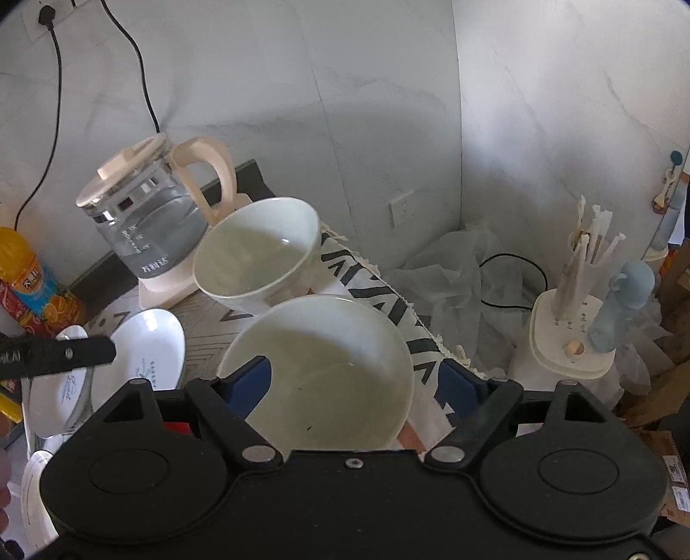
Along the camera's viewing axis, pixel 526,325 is 0.61 m out.
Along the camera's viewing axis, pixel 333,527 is 0.04 m out.
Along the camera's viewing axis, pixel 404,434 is 0.25 m out.
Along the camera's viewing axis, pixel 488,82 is 0.60 m out.
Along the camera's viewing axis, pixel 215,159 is 0.35 m out.
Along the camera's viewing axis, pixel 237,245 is 0.38 m out.
